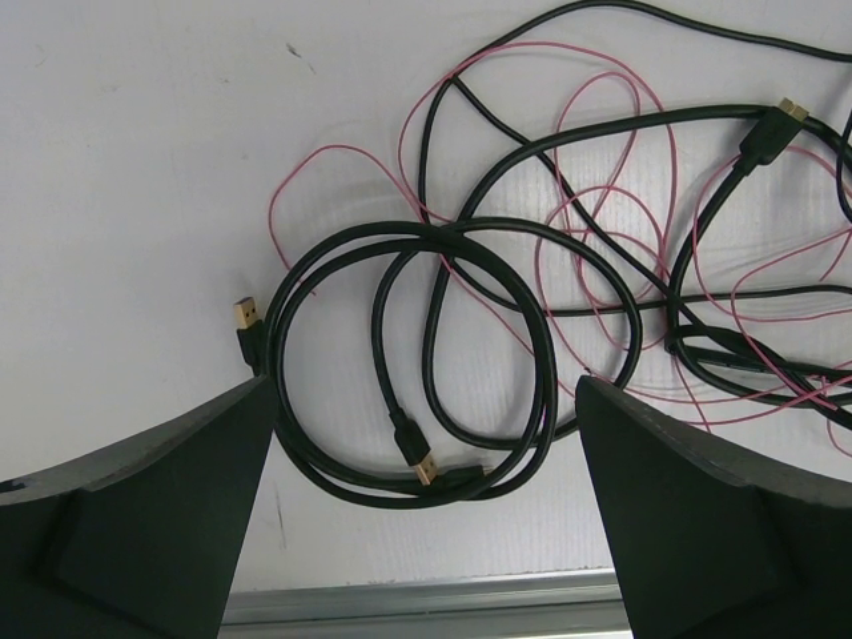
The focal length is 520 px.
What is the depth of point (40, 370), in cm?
26.6
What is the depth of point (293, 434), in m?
0.258
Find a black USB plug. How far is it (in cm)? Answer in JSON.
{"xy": [770, 136], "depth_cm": 21.3}
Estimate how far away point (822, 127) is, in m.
0.219
